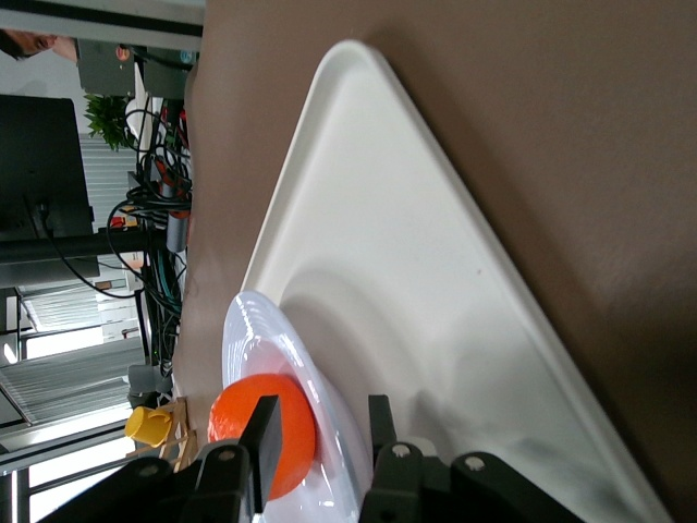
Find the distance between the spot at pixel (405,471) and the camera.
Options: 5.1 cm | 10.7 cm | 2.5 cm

10.7 cm

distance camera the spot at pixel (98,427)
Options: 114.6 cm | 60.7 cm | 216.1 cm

114.6 cm

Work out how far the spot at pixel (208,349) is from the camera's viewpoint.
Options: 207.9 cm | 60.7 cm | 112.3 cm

60.7 cm

